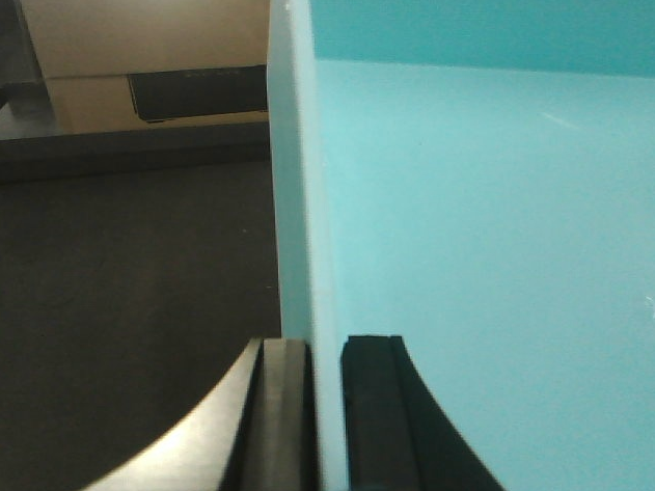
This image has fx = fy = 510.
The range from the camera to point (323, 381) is 10 centimetres.
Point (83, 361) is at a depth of 59 centimetres.
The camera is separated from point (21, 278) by 68 centimetres.
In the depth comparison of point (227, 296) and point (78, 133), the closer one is point (227, 296).
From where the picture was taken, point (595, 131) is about 24 centimetres away.
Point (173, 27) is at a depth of 80 centimetres.
